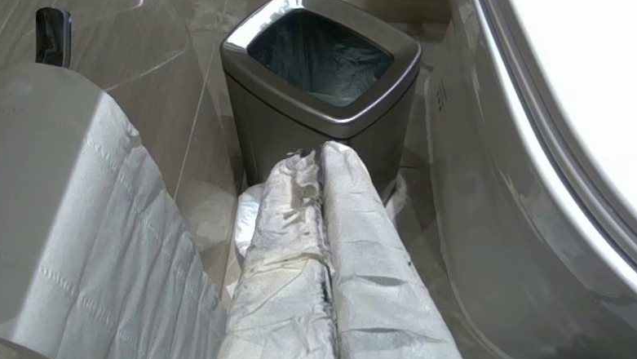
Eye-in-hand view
Tell me the distance between the camera and the spot at column 567, row 126. (Unit: cm) -> 39.3 centimeters.
Find the distance between the spot at column 566, row 346 and the camera. (Unit: cm) -> 56.6 centimeters.
In terms of distance to the camera, which is greater: the spot at column 57, row 116 or the spot at column 149, row 112? -> The spot at column 149, row 112.
How long would a straight line from the spot at column 149, row 112 to the spot at column 577, row 343 be in cm? -> 46.1 centimeters.
The spot at column 544, row 59 — depth in cm? -> 42.4 centimeters.
As seen in the photo, which lies farther from the camera: the spot at column 577, row 343 or the spot at column 245, row 180? -> The spot at column 245, row 180.
I want to know how far the spot at column 245, row 180 is from the spot at column 566, row 346. (Unit: cm) -> 51.2 centimeters.
